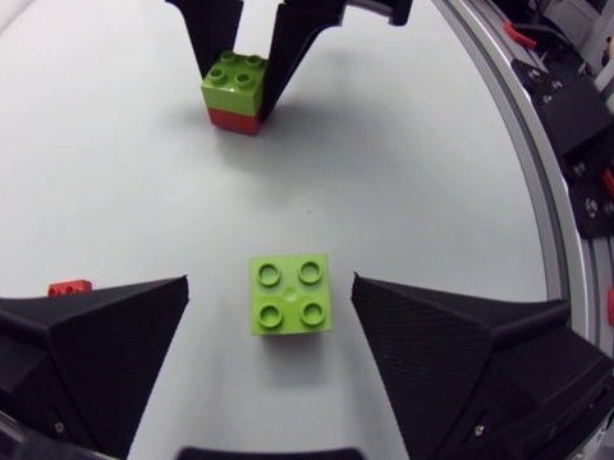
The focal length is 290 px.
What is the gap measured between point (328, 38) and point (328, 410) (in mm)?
270

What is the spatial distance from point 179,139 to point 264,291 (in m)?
0.12

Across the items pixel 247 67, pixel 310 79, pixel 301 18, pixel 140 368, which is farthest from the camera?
pixel 310 79

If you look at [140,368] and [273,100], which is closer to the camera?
[140,368]

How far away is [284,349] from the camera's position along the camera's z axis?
0.14m

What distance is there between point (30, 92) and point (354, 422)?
418 mm

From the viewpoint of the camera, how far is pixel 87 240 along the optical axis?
145mm

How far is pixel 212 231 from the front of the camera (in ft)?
0.51

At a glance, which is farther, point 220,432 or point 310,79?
point 310,79

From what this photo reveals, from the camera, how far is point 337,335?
143 mm

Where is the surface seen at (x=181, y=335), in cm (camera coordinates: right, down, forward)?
(-6.4, 5.7, 13.6)

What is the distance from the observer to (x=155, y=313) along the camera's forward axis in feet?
0.27

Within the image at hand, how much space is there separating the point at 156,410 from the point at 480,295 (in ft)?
0.65

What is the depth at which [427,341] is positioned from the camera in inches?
2.68

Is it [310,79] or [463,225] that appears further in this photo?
[310,79]

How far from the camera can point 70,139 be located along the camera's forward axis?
0.17 m

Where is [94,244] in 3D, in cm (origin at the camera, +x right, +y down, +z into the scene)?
(-13.0, 1.2, 14.5)

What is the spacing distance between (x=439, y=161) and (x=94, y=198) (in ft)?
0.77

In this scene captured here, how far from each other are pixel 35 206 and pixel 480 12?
0.46m

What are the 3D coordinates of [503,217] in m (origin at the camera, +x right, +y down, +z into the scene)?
(0.140, -0.005, 0.171)

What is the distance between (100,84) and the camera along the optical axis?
0.18 metres

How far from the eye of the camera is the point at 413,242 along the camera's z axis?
16.1 cm

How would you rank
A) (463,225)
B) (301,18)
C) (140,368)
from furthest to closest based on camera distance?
(463,225), (301,18), (140,368)
